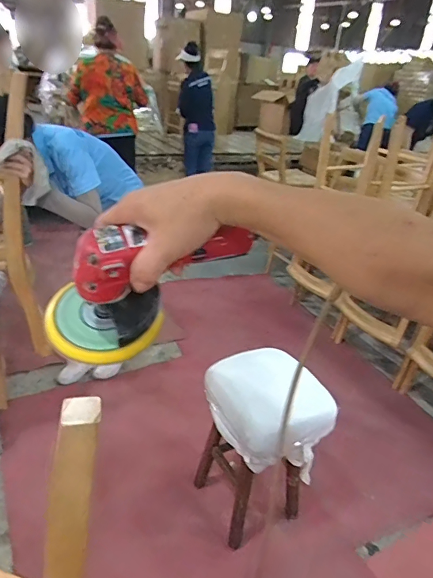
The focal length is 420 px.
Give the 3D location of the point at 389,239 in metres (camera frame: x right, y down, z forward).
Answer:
(0.136, -0.039, 0.333)

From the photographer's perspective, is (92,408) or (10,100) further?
(10,100)

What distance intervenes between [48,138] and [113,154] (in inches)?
9.13

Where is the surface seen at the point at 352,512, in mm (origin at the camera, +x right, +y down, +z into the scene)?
(476, 783, 1490)

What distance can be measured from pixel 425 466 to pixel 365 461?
0.778 ft

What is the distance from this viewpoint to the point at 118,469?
152.0cm

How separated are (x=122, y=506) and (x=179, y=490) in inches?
8.01

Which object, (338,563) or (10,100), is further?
(338,563)

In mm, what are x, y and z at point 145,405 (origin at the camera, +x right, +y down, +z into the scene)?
(-309, 507, 1845)

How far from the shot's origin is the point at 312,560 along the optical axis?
1357 millimetres

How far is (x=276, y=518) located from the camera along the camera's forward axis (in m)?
1.452

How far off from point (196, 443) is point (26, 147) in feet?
3.953

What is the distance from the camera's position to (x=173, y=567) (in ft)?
4.133

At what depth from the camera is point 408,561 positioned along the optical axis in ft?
4.541

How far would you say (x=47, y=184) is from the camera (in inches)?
50.81

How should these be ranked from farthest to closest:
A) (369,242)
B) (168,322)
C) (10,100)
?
(168,322) > (10,100) > (369,242)

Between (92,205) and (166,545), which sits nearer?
(166,545)

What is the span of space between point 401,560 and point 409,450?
53.3 centimetres

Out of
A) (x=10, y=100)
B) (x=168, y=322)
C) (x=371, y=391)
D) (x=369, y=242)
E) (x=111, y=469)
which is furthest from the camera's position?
(x=168, y=322)

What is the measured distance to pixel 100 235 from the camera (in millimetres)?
380

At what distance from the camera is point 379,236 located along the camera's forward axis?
337 millimetres

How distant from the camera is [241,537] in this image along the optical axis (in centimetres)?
135.9

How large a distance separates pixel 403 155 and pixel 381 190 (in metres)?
0.442
